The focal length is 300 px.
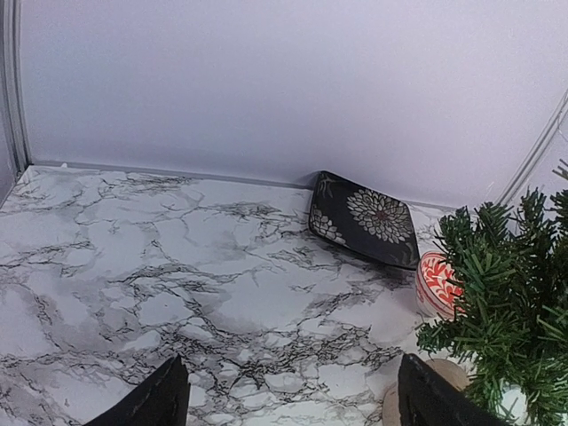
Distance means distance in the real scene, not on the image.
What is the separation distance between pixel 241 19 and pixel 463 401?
1.496 ft

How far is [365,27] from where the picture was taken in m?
0.394

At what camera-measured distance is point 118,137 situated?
0.424 metres

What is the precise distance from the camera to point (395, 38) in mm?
412

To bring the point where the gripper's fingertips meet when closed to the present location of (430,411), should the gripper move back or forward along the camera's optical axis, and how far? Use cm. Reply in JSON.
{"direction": "back", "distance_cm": 2.7}

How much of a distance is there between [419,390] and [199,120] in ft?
1.521

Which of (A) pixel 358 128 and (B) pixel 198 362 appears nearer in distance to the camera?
(B) pixel 198 362

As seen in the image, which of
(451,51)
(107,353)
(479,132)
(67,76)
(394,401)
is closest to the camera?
(107,353)

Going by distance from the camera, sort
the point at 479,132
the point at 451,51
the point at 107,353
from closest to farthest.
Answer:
the point at 107,353 < the point at 451,51 < the point at 479,132

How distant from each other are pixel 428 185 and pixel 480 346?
59.2cm

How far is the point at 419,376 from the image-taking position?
0.075 meters

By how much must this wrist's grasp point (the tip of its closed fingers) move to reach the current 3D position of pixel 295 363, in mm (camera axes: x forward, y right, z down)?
(196, 5, 98)

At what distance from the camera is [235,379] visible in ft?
0.843

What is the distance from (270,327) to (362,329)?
11.7cm

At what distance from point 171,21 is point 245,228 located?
317 mm

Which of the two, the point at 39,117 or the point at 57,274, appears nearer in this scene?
the point at 57,274

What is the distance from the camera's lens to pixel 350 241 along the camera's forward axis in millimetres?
453

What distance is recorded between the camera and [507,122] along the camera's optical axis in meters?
0.577

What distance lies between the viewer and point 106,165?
44.5 cm

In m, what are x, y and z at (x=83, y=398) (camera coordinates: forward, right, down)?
(0.189, -0.183, 0.160)

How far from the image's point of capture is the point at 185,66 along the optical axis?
1.251ft

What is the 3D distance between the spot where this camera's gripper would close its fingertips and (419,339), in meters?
0.127

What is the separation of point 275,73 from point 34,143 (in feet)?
1.425

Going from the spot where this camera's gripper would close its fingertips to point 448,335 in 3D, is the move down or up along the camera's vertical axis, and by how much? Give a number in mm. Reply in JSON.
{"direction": "down", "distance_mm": 24}

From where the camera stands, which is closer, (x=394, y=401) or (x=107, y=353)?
(x=107, y=353)

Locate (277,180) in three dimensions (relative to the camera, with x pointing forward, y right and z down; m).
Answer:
(0.558, -0.023, -0.071)

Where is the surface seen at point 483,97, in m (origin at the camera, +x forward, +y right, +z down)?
(0.516, 0.417, -0.262)
